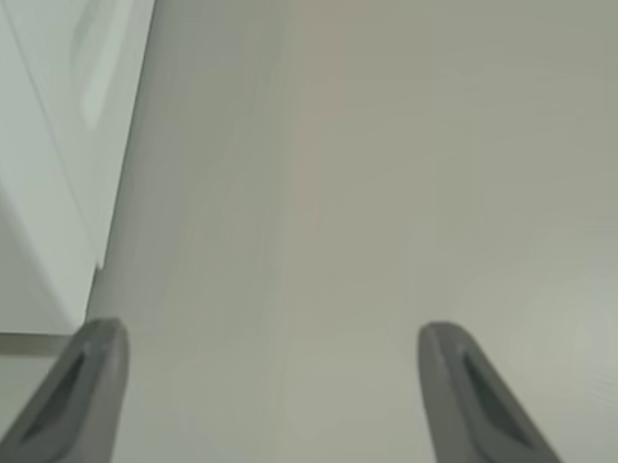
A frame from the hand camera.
The range from the camera to the spot at column 61, row 115 is 321 mm.
The distance from the camera to the spot at column 520, row 133 comes out to 493 mm.
The spot at column 426, row 247 is at a depth of 435 mm.
From the spot at column 426, row 247 to the spot at column 359, row 109 it is 115 mm.
Along the camera's viewing axis, the spot at column 558, row 142 is 490 mm out.
